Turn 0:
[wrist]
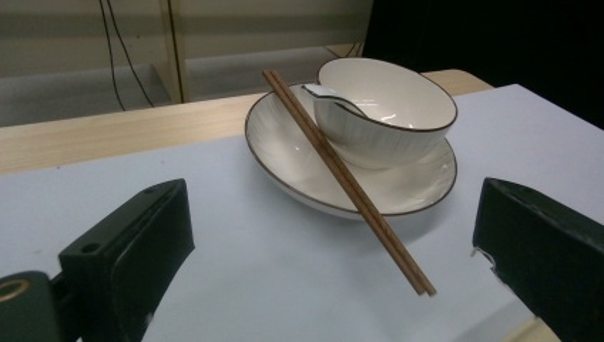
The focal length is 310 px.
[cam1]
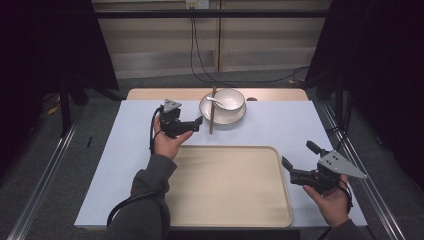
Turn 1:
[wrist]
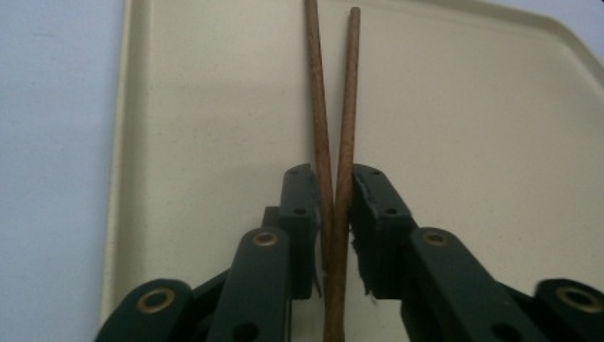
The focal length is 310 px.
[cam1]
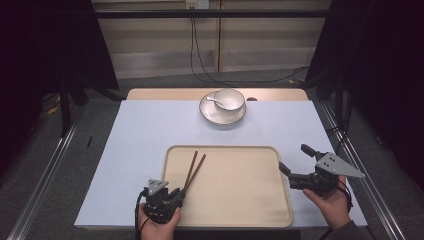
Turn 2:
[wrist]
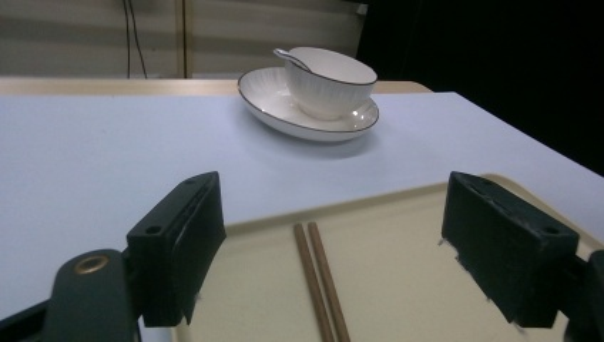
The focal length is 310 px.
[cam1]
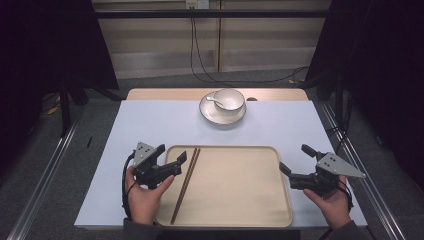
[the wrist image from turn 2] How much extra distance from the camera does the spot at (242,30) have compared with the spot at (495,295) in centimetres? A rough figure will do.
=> 140 cm.
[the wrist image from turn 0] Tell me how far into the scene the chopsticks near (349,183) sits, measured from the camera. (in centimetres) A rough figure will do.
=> 21 cm.
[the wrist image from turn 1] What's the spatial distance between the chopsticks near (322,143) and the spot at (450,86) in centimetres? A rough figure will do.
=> 13 cm.
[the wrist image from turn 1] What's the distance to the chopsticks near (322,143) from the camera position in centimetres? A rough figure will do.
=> 13 cm.
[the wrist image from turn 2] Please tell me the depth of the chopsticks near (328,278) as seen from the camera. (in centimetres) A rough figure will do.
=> 21 cm.
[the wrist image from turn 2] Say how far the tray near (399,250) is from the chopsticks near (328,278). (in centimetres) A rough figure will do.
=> 7 cm.
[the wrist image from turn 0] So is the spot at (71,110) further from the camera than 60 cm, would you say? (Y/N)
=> Y.
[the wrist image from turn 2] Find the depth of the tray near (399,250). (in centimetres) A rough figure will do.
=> 25 cm.
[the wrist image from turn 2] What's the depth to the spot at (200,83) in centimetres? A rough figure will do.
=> 48 cm.
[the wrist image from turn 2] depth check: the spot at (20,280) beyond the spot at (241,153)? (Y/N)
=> N.
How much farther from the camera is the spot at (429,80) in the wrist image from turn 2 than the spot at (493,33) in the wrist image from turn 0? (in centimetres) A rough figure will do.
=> 30 cm.
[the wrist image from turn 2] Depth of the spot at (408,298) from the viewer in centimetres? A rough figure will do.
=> 22 cm.
